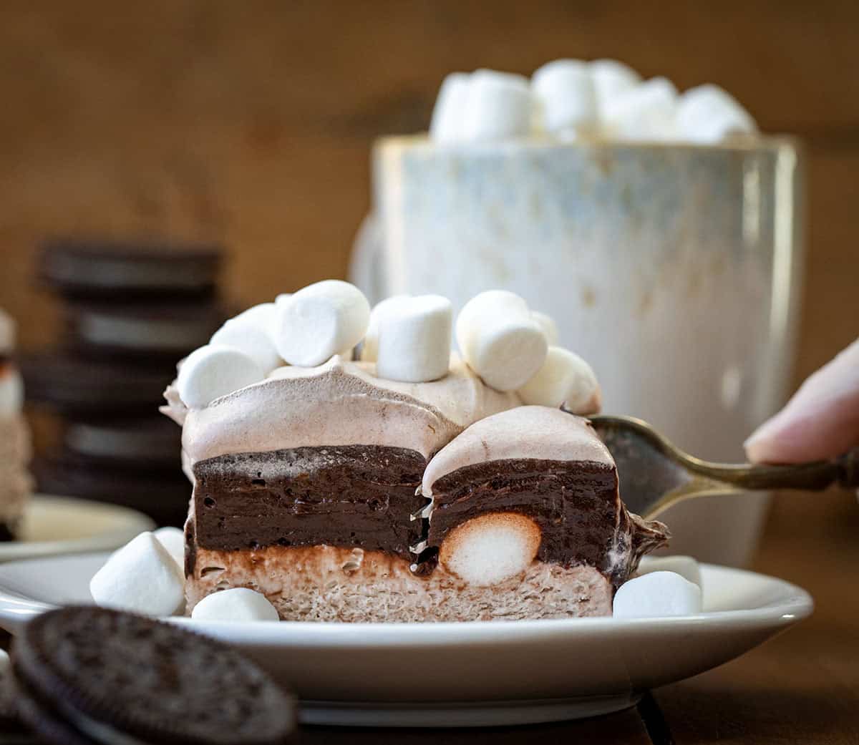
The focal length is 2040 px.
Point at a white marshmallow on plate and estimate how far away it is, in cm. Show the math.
Pixel: (501, 339)
Edge pixels: (478, 294), (523, 384)
Apparent size = √((523 − 478)² + (384 − 294)²) = 101 px
Physical size ≈ 1.7 cm
Distance = focal length × physical size ÷ apparent size = 2040 × 1.7 ÷ 101 = 34.3 cm
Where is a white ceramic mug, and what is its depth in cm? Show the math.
Pixel: (620, 275)
Edge pixels: (379, 141), (789, 374)
Apparent size = √((789 − 379)² + (374 − 141)²) = 472 px
Physical size ≈ 10.4 cm
Distance = focal length × physical size ÷ apparent size = 2040 × 10.4 ÷ 472 = 44.9 cm
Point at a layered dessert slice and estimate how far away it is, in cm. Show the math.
Pixel: (319, 485)
Edge pixels: (185, 572), (479, 379)
Apparent size = √((479 − 185)² + (572 − 379)²) = 352 px
Physical size ≈ 5.7 cm
Distance = focal length × physical size ÷ apparent size = 2040 × 5.7 ÷ 352 = 33.0 cm
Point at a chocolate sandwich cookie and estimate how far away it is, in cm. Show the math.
Pixel: (128, 268)
Edge pixels: (39, 266), (219, 268)
Apparent size = √((219 − 39)² + (268 − 266)²) = 180 px
Physical size ≈ 4.8 cm
Distance = focal length × physical size ÷ apparent size = 2040 × 4.8 ÷ 180 = 54.4 cm
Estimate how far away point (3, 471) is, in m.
0.479
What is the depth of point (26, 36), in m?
0.650
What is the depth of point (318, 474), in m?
0.329
